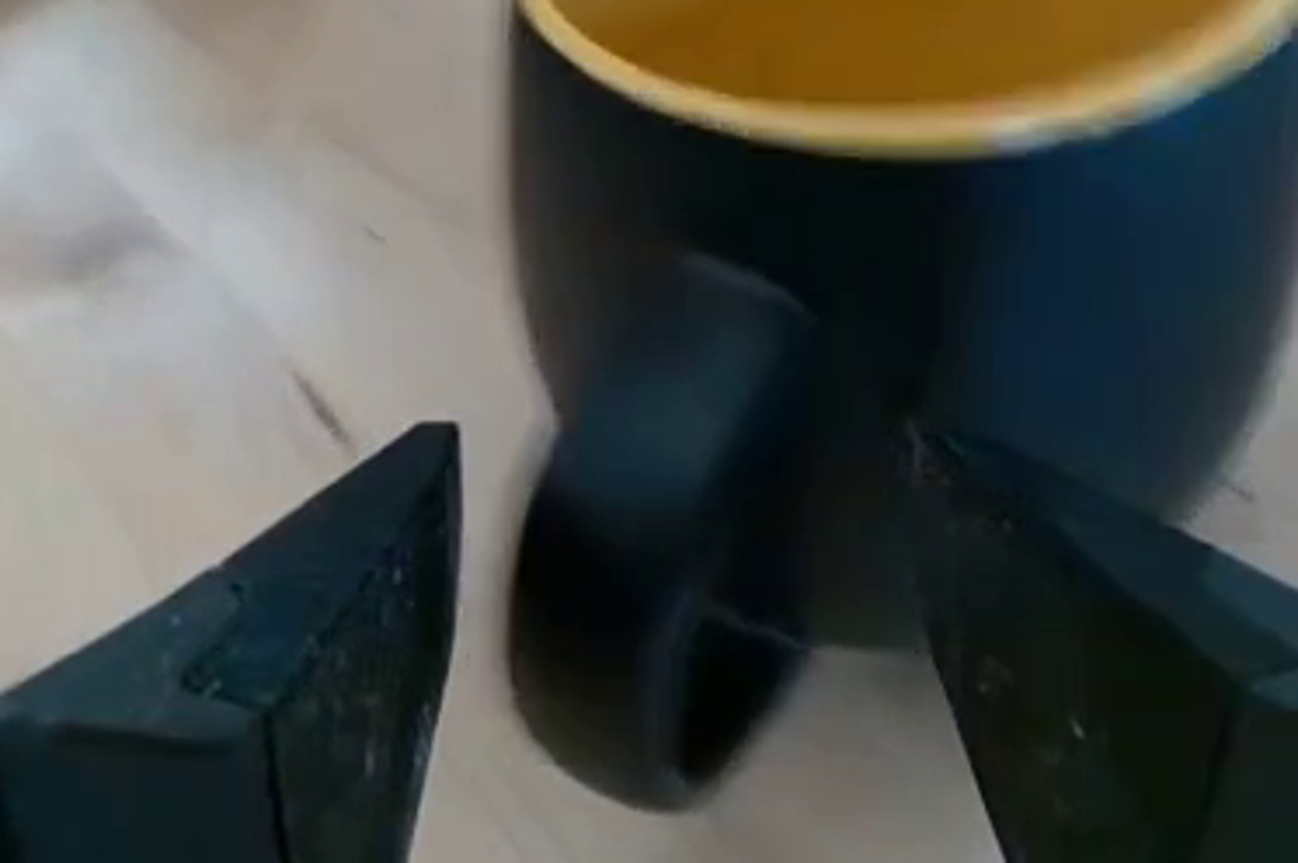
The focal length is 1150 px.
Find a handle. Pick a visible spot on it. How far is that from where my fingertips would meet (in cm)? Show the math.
Where the fingertips would meet: at (693, 474), depth ≈ 10.9 cm
Handle: at (655, 586), depth ≈ 10.1 cm
Ahead = object depth - fingertip depth = 10.1 - 10.9 = -0.8 cm
Right of the fingertips ≈ -0.4 cm
Down from the fingertips ≈ 0.9 cm
Total distance = √(ahead² + right² + down²) = √((-0.8)² + (-0.4)² + 0.9²) = 1.3 cm
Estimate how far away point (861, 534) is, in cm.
12.8
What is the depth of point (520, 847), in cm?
17.2
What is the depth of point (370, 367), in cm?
24.7
